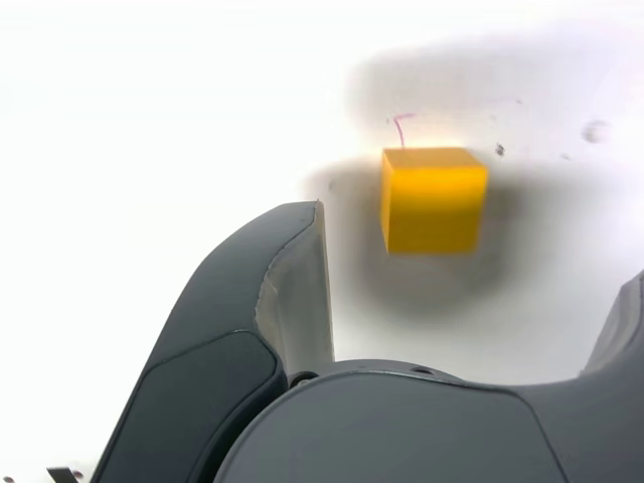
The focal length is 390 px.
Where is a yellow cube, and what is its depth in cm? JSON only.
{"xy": [433, 185], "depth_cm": 16.3}
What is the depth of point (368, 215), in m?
0.212
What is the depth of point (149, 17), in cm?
17.7
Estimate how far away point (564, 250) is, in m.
0.214
